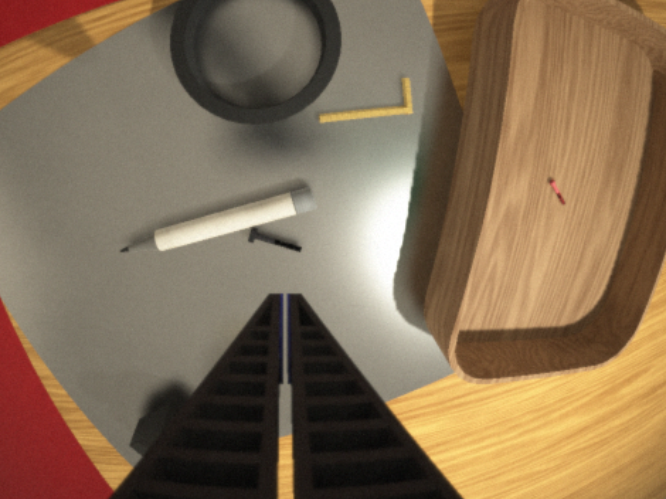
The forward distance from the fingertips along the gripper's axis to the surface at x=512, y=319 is 139 millimetres.
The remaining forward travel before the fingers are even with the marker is 123 millimetres.
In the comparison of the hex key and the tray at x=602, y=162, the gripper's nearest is the hex key.
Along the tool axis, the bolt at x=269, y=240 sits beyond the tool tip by 130 millimetres.
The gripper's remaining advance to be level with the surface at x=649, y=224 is 118 millimetres.
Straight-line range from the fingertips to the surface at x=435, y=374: 238 millimetres.
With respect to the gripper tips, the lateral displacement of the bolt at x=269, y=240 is 10 millimetres to the left.
